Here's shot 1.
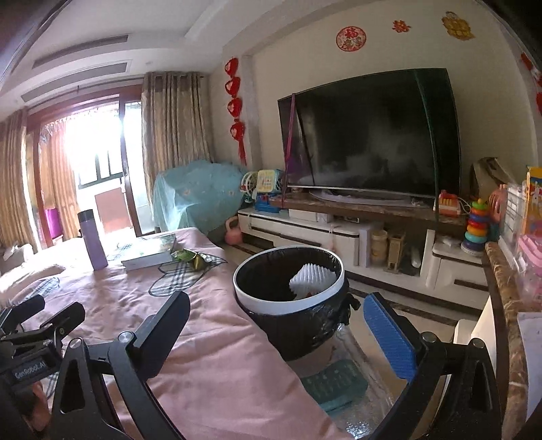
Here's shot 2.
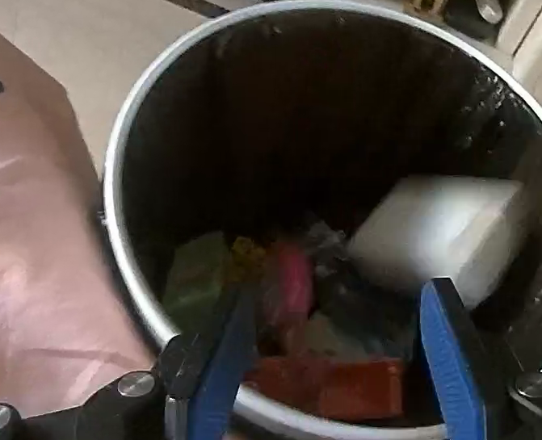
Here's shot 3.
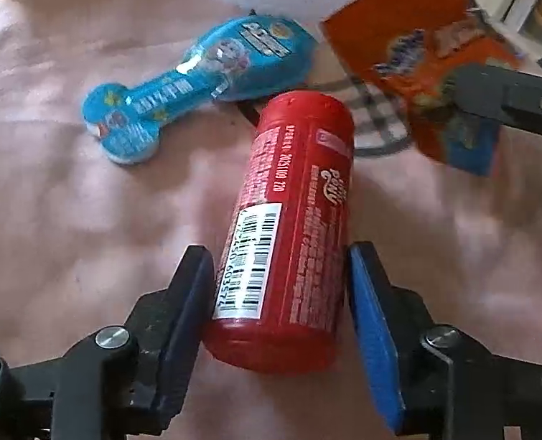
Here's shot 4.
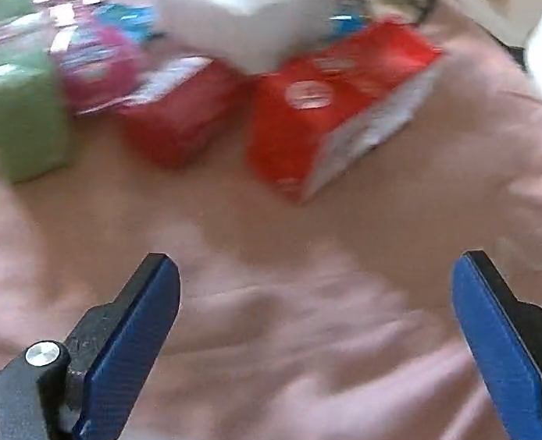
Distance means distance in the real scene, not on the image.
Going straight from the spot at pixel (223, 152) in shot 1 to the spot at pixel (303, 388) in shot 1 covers 2.62 m.
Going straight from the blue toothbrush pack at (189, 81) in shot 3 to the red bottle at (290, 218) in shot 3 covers 0.08 m.
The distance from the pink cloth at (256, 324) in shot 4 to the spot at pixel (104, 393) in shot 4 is 0.09 m.
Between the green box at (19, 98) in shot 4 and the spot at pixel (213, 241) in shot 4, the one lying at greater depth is the spot at pixel (213, 241) in shot 4.
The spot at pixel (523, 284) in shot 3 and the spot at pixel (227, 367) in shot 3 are 0.11 m apart.
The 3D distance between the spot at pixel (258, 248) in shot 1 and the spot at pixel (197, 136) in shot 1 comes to 1.77 m.
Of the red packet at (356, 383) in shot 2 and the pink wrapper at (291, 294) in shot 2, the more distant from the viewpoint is the pink wrapper.
